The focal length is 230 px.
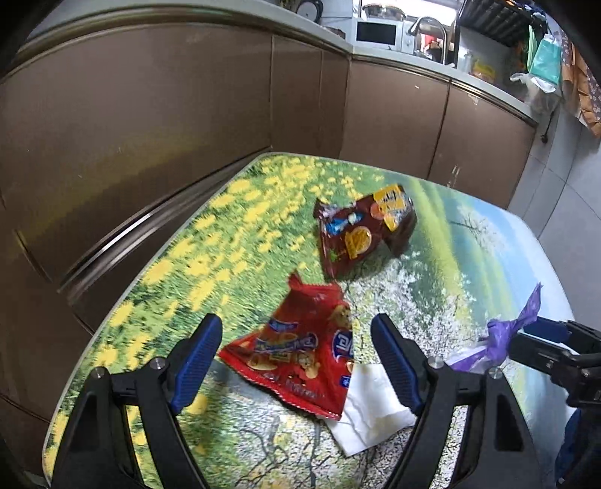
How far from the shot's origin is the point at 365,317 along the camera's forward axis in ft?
0.56

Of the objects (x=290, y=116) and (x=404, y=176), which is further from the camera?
(x=290, y=116)

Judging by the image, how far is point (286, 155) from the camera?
408 millimetres

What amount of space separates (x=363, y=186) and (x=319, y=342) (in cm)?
27.1

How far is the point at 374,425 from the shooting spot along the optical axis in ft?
0.34

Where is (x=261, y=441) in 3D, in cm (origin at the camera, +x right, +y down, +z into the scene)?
(-2.1, 11.1, 10.1)

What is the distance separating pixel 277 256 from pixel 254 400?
129mm

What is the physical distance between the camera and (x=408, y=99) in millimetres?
743

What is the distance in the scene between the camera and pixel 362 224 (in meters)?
0.20

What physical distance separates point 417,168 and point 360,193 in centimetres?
82.8

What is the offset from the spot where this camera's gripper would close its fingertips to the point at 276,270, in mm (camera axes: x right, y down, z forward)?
(-18, -20, 72)

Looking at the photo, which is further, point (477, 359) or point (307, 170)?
point (307, 170)

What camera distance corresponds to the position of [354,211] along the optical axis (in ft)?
0.71

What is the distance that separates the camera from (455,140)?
0.74 meters

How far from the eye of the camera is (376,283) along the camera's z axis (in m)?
0.19

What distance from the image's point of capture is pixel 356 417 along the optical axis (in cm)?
10.5

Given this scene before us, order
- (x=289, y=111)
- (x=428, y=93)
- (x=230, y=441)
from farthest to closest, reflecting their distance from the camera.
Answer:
1. (x=428, y=93)
2. (x=289, y=111)
3. (x=230, y=441)

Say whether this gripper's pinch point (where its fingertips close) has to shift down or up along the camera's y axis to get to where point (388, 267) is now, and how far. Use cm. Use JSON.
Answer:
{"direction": "up", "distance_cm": 2.1}

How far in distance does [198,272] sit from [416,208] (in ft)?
0.94

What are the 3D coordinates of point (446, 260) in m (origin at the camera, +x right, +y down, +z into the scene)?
(0.166, 0.008, 0.219)

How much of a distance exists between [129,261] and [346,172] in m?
0.39

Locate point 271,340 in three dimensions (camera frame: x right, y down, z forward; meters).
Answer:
(-0.015, 0.050, 0.127)

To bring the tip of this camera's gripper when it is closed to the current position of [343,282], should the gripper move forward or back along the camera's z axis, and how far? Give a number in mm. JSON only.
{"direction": "forward", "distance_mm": 64}

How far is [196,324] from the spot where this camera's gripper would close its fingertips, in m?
0.08

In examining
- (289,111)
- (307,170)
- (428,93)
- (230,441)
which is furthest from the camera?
(428,93)

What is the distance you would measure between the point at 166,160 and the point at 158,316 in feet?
0.90

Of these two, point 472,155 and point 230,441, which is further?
point 472,155
